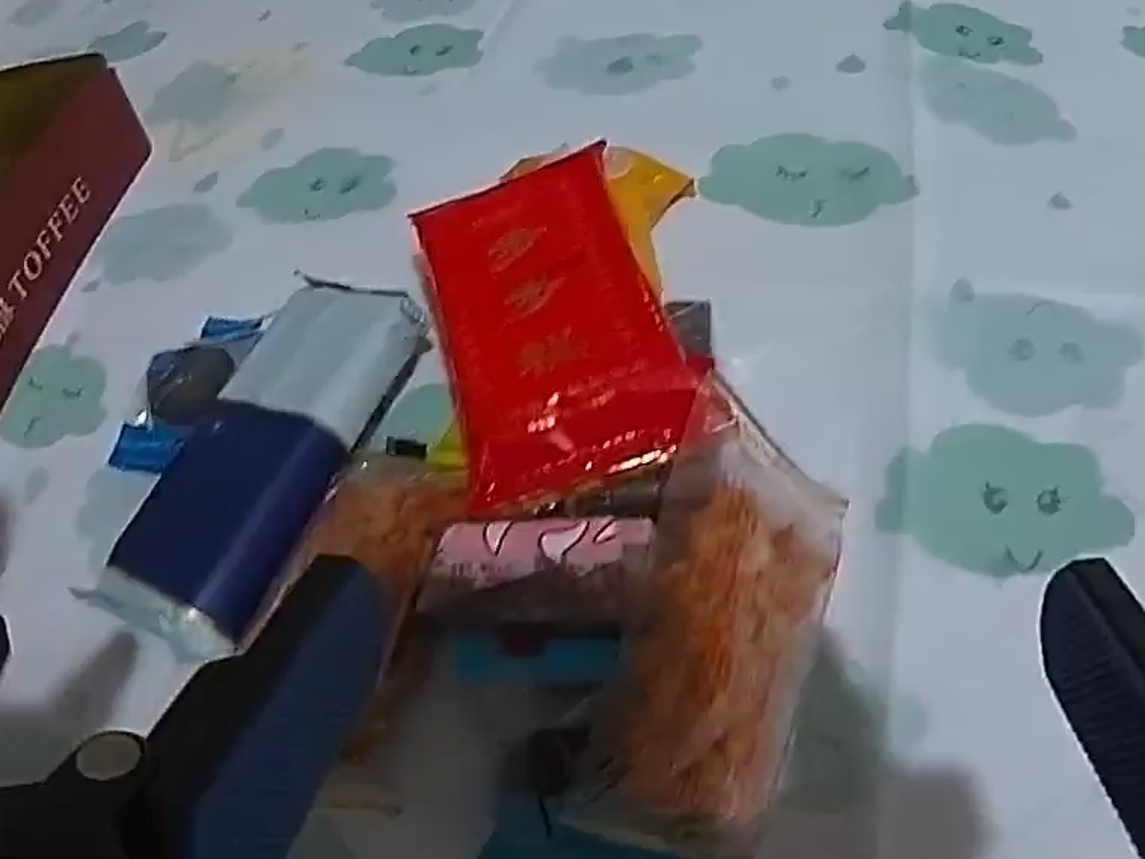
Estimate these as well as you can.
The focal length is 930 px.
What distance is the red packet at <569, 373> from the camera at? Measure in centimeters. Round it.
About 21 cm
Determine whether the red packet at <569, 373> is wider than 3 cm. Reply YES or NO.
YES
